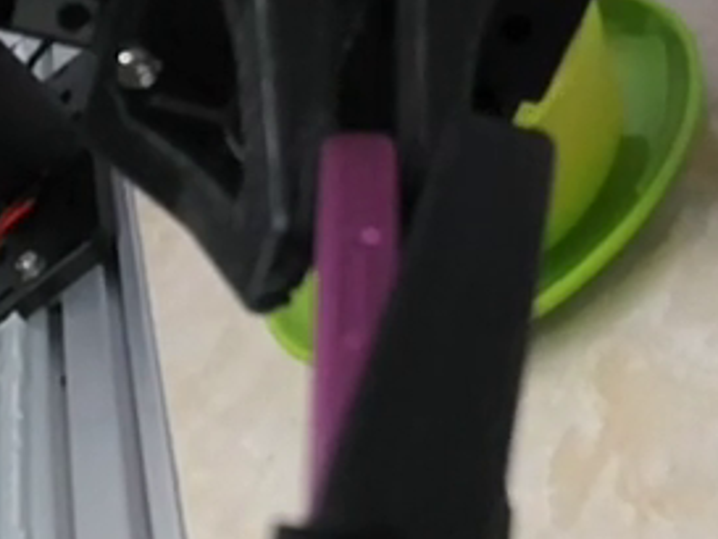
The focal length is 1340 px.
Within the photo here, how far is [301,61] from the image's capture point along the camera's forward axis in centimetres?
15.5

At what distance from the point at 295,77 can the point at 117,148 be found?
0.190 feet

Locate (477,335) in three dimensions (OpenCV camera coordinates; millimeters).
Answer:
(9, 5, 101)

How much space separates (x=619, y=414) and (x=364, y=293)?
0.214 metres

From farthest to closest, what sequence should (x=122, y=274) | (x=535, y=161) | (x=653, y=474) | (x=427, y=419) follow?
(x=122, y=274) > (x=653, y=474) > (x=535, y=161) > (x=427, y=419)

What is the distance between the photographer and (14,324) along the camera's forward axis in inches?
20.94

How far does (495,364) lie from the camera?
9.8cm

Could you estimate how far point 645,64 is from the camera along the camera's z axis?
376mm

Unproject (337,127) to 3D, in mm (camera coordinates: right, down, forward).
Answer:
(-2, -16, 151)

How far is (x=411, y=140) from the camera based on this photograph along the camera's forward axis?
0.477 feet

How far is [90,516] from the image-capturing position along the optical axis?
419 millimetres

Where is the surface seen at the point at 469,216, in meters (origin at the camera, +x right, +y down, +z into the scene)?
(0.010, -0.005, 0.118)

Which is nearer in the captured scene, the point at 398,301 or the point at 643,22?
the point at 398,301

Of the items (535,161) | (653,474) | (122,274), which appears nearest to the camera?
(535,161)

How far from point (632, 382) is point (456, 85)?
0.590 feet

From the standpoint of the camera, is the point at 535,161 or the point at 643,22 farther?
the point at 643,22

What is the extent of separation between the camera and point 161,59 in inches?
7.80

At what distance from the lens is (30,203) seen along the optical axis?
0.583 meters

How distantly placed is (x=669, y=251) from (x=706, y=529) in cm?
8.8

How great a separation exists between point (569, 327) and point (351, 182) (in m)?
0.226

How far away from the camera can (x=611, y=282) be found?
34.8cm

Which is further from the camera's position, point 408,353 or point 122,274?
point 122,274

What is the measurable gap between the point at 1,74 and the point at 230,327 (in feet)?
0.667
